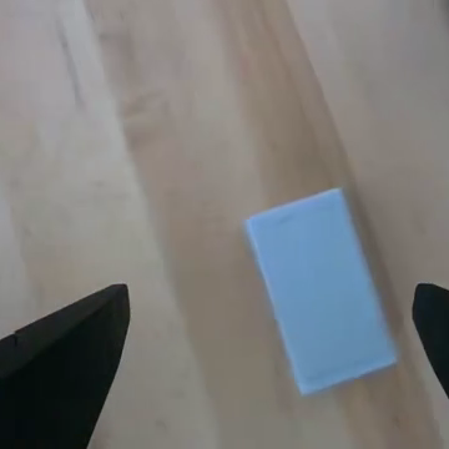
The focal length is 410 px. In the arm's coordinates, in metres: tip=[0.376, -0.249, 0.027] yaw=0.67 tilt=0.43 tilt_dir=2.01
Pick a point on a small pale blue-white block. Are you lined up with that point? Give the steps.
Small pale blue-white block: pixel (302, 235)
Going straight down, the gripper lands at: (263, 292)
Gap right in the image ≈ 0.012 m
Gap up in the image ≈ 0.018 m
Image right, in the arm's axes = (cos(yaw), sin(yaw)) = (cos(0.67), sin(0.67)) = (0.784, 0.621)
Image up, in the arm's axes = (-sin(yaw), cos(yaw)) = (-0.621, 0.784)
Move = gap right · image right + gap up · image up = 0.012 · (0.784, 0.621) + 0.018 · (-0.621, 0.784) = (-0.002, 0.022) m
Goal = tip + move = (0.376, -0.249) + (-0.002, 0.022) = (0.374, -0.227) m
Length of the move = √((-0.002)² + 0.022²) = 0.022 m
Lined up (within 0.02 m)? 0.022 ≥ 0.02, so no
